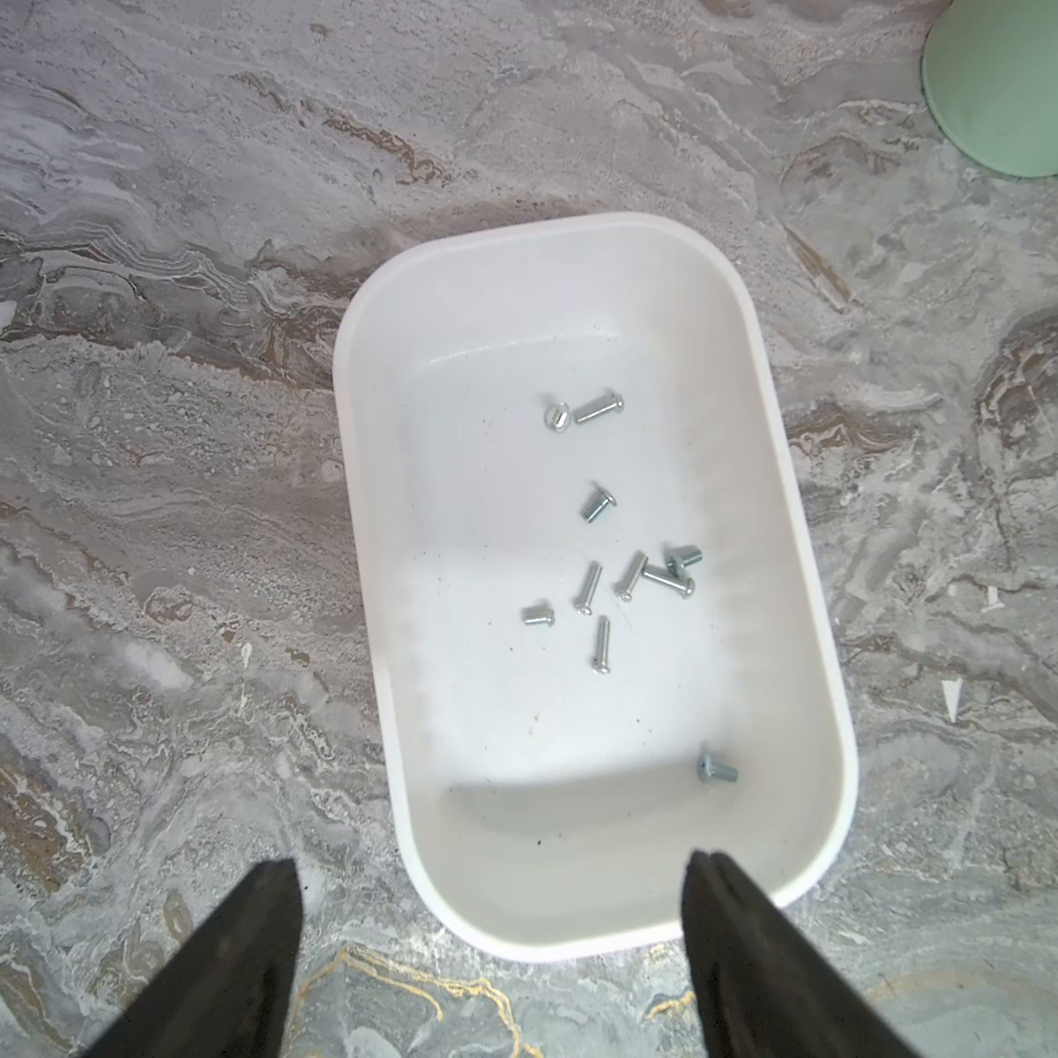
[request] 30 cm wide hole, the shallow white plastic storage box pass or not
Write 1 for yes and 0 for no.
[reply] 1
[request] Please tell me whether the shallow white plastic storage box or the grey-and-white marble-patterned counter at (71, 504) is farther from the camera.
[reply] grey-and-white marble-patterned counter
